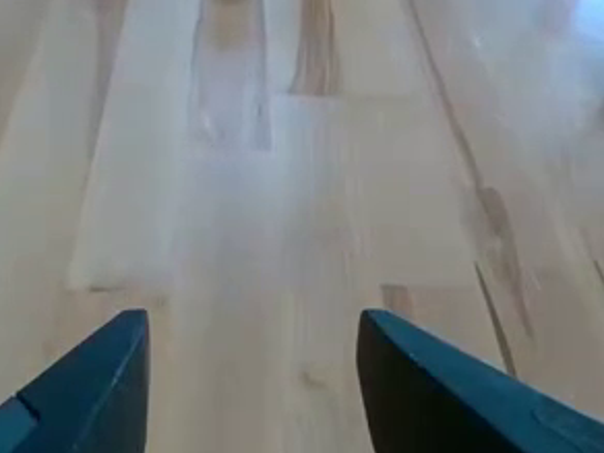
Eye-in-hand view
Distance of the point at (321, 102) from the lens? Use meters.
Around 0.372 m.
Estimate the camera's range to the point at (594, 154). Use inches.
Somewhere near 14.7 in.
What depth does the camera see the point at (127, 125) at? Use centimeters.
Looks like 33.4 cm.
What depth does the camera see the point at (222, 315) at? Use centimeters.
I'd estimate 26.5 cm.
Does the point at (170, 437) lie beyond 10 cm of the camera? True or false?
True
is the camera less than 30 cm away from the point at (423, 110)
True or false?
False
